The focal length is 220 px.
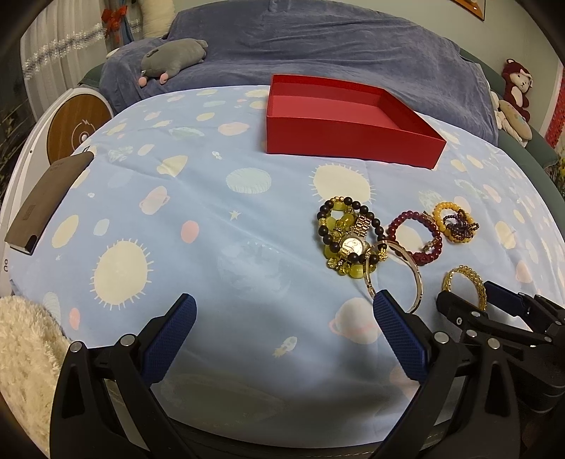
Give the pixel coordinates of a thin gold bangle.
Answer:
[417,275]

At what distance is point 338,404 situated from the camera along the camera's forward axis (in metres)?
0.096

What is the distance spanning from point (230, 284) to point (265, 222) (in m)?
0.060

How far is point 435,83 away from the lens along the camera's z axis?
0.832m

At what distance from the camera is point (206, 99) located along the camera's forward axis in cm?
39.1

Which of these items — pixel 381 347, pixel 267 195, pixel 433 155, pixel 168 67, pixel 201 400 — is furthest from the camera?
pixel 168 67

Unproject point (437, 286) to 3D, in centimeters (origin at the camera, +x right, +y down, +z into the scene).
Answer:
(13.1, 4.8, 14.6)

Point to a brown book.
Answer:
(46,201)

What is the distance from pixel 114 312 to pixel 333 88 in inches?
19.40

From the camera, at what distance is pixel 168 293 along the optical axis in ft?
0.448

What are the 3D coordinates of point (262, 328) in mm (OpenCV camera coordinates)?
(-13, 62, 127)

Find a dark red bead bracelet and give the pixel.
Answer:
(429, 254)

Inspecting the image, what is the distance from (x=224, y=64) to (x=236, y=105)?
0.825 meters

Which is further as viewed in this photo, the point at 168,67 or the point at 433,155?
the point at 168,67

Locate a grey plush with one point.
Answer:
(173,57)

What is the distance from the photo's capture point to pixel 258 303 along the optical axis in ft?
0.453

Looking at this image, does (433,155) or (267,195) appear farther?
(433,155)

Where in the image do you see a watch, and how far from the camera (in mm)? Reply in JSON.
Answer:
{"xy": [348, 240], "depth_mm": 160}

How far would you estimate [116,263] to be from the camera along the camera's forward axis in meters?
0.147

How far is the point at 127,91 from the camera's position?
2.367 feet

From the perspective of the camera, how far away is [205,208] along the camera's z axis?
7.41 inches

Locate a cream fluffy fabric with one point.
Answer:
(25, 360)

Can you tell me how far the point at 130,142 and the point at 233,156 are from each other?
21.1 cm
